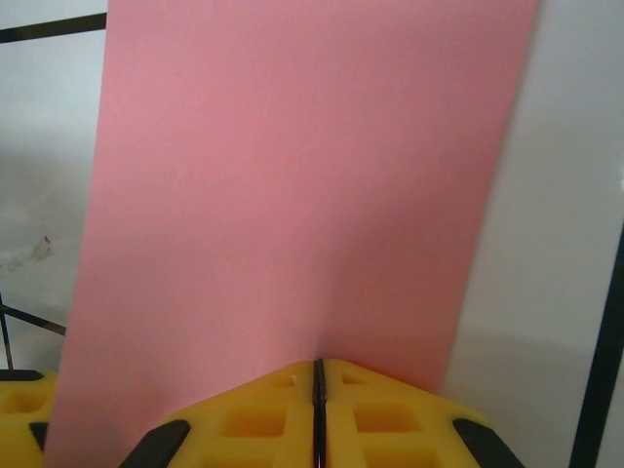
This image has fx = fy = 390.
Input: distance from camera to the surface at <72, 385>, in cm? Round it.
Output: Roughly 12 cm.
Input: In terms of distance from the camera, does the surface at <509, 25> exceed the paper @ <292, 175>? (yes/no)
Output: No.
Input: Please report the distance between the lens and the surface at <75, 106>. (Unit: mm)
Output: Roughly 114 mm.
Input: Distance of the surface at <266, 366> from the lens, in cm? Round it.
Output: Roughly 10 cm.
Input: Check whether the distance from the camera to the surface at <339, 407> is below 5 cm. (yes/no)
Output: No.
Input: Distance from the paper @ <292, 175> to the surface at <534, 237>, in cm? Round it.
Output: Roughly 5 cm.
